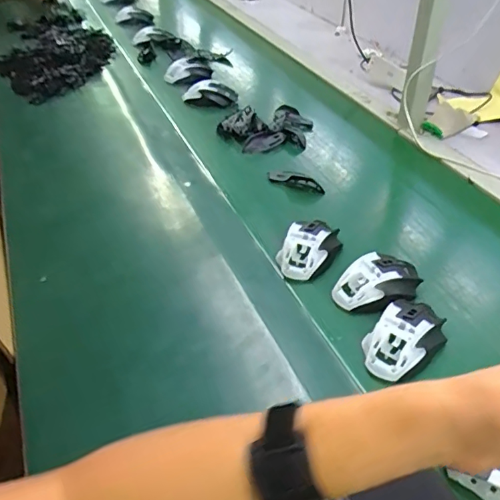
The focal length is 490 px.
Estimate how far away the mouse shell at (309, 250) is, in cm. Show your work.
Edge pixels: (279, 250), (340, 250)
Physical size ~ 8.0 cm
Apparent size = 340 - 279 = 61 px
Depth = focal length * physical size / apparent size = 490 * 8.0 / 61 = 64.3 cm
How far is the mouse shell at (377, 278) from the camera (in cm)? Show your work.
Edge pixels: (331, 297), (415, 268)
Physical size ~ 10.8 cm
Apparent size = sqrt((415 - 331)**2 + (297 - 268)**2) = 89 px
Depth = focal length * physical size / apparent size = 490 * 10.8 / 89 = 59.5 cm
